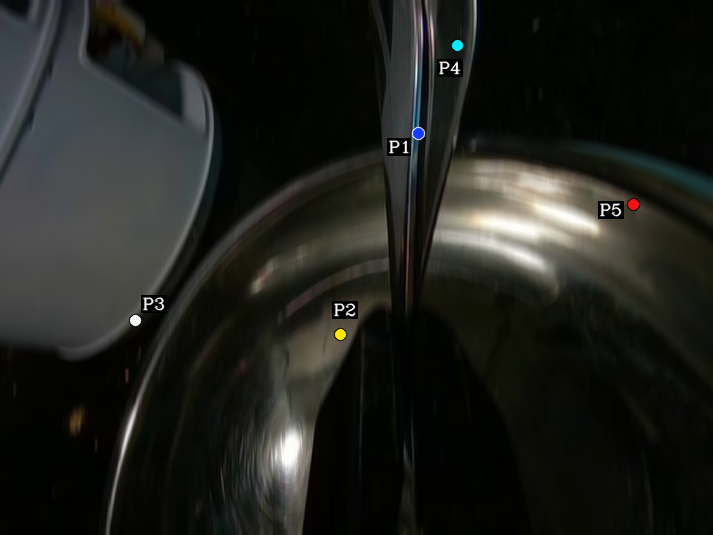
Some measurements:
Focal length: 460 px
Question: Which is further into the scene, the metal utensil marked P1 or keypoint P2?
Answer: keypoint P2

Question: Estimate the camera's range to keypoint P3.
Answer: 257 mm

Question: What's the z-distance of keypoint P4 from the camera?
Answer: 73 mm

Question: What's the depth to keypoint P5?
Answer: 97 mm

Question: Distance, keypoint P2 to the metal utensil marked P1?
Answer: 81 mm

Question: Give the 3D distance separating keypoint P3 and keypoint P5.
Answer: 251 mm

